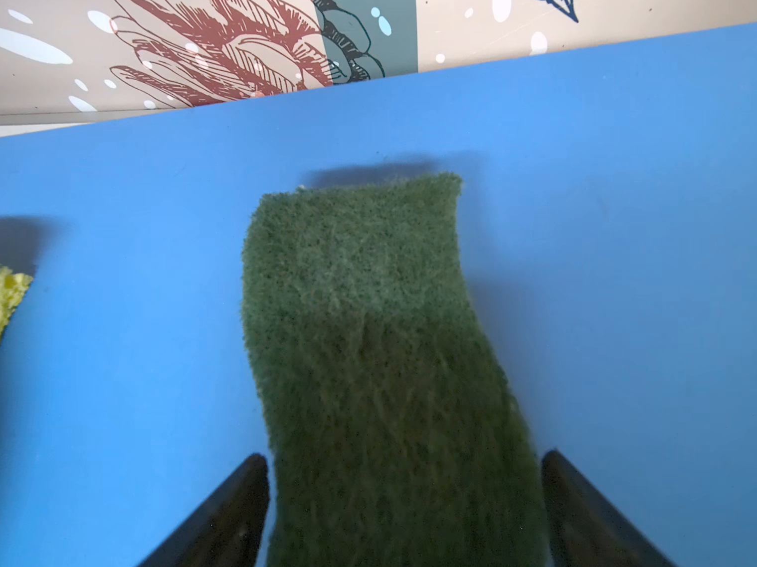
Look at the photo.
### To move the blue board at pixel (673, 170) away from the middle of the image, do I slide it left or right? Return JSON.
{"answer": "right"}

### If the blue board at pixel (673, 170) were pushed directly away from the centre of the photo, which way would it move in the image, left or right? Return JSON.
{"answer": "right"}

